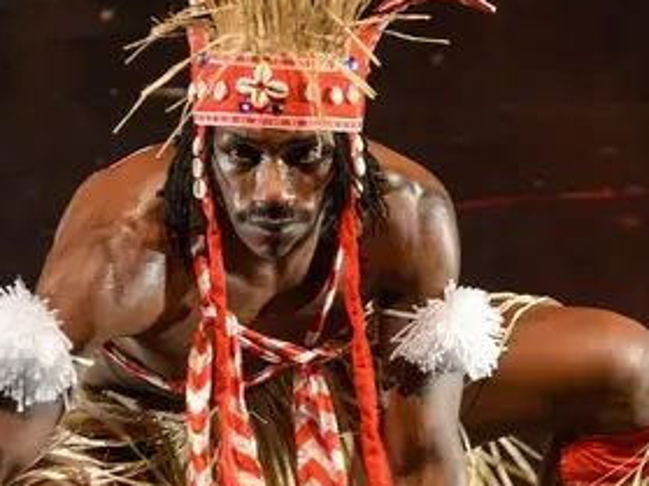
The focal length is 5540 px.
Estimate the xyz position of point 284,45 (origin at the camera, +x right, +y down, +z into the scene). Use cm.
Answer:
(-3, -17, 467)

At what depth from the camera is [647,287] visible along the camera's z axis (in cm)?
719

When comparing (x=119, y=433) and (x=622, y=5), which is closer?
(x=119, y=433)

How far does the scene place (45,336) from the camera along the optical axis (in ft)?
15.2

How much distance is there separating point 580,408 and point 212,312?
1.58ft

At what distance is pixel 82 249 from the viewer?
15.8 feet

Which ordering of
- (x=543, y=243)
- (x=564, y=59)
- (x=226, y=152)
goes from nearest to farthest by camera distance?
1. (x=226, y=152)
2. (x=543, y=243)
3. (x=564, y=59)

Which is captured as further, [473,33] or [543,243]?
[473,33]

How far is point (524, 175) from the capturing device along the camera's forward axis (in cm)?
802

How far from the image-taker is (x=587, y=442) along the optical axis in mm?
5303

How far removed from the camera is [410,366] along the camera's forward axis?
5.05 metres

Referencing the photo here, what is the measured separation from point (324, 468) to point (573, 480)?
0.31 meters

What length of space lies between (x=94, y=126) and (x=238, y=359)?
355 cm

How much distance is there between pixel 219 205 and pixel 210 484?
1.16 feet

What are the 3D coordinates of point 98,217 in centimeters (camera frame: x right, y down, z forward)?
(-20, -2, 487)

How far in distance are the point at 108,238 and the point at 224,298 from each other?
0.12 m

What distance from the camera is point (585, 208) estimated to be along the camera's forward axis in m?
7.74

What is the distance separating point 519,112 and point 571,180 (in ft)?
1.86

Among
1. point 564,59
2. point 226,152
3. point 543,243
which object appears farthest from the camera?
point 564,59

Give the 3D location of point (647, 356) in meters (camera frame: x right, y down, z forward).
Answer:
(0.30, 0.11, 5.21)

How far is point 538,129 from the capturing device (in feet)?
27.5

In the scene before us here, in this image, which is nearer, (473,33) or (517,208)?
(517,208)

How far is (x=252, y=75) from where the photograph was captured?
4.63m
